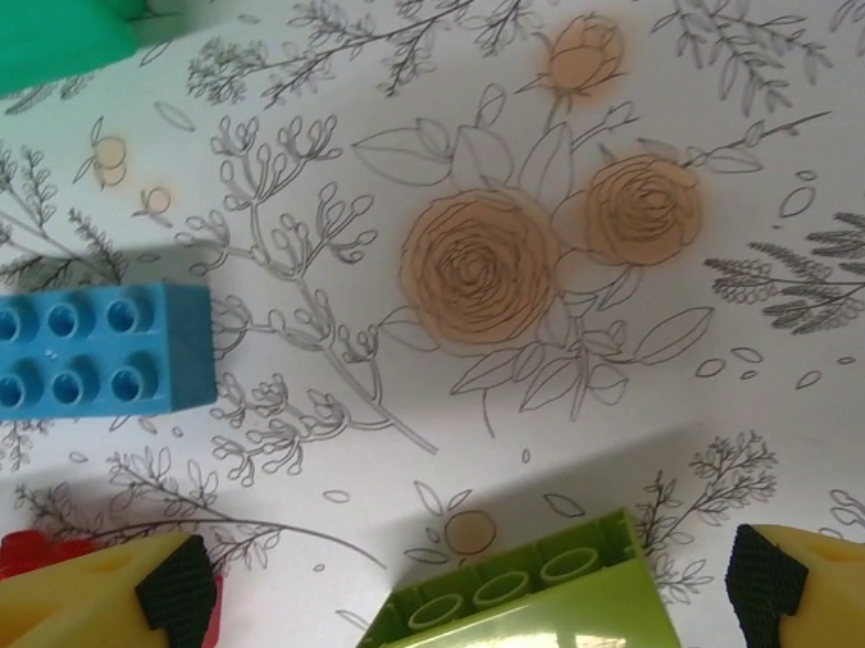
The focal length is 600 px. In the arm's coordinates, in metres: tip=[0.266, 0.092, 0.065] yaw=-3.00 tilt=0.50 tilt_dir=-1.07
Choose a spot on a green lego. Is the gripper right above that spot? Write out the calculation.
Green lego: pixel (562, 612)
Going straight down, the gripper lands at: (509, 480)
Gap right in the picture ≈ 0.013 m
Gap up in the picture ≈ -0.017 m
Picture right, in the arm's axes = (cos(yaw), sin(yaw)) = (cos(-3.00), sin(-3.00)) = (-0.990, -0.141)
Picture up, in the arm's axes = (-sin(yaw), cos(yaw)) = (0.141, -0.990)
Move = gap right × picture right + gap up × picture up = 0.013 × (-0.990, -0.141) + (-0.017) × (0.141, -0.990) = (-0.015, 0.015) m
New position = tip + move = (0.266, 0.092) + (-0.015, 0.015) = (0.251, 0.107) m
Length of the move = √((-0.015)² + 0.015²) = 0.021 m
Lined up (within 0.02 m)? 0.021 ≥ 0.02, so no
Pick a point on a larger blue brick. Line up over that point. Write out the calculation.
Larger blue brick: pixel (125, 349)
Going straight down, the gripper lands at: (509, 480)
Gap right in the picture ≈ -0.089 m
Gap up in the picture ≈ 0.033 m
Picture right, in the arm's axes = (cos(yaw), sin(yaw)) = (cos(-3.00), sin(-3.00)) = (-0.990, -0.141)
Picture up, in the arm's axes = (-sin(yaw), cos(yaw)) = (0.141, -0.990)
Move = gap right × picture right + gap up × picture up = -0.089 × (-0.990, -0.141) + 0.033 × (0.141, -0.990) = (0.093, -0.020) m
New position = tip + move = (0.266, 0.092) + (0.093, -0.020) = (0.359, 0.072) m
Length of the move = √(0.093² + (-0.020)²) = 0.095 m
Lined up already (within 0.02 m)? 0.095 ≥ 0.02, so no
